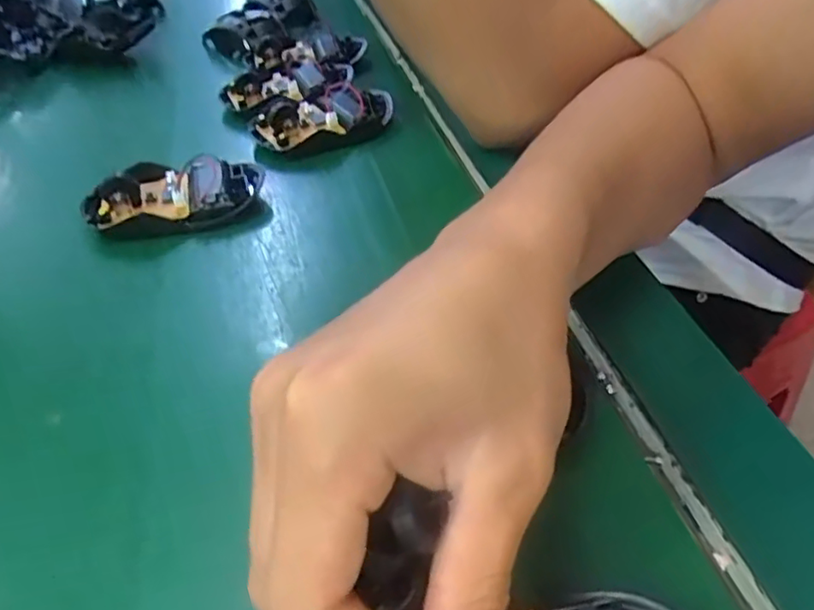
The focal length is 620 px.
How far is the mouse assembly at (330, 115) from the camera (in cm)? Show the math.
Opposite edges: (254, 138), (393, 100)
True size: about 9.4 cm
Size in pixels = sqrt((393 - 254)^2 + (138 - 100)^2) = 144 px
Distance = focal length * true size / size in pixels = 620 * 9.4 / 144 = 40.5 cm
